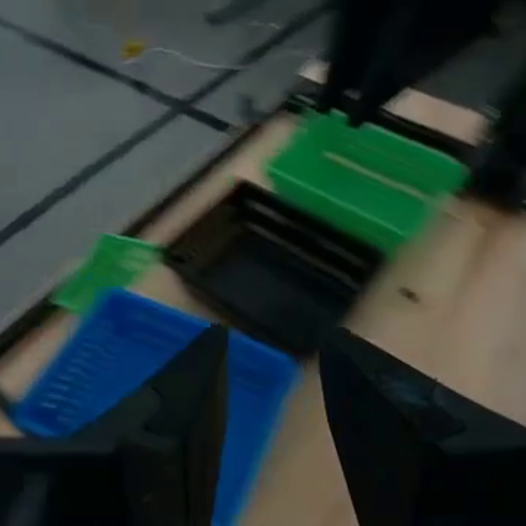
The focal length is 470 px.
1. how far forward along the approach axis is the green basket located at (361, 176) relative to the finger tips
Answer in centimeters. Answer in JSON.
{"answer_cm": 40.3}
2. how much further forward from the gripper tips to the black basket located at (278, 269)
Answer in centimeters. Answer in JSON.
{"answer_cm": 32.3}
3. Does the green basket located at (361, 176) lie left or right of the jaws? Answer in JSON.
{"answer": "right"}
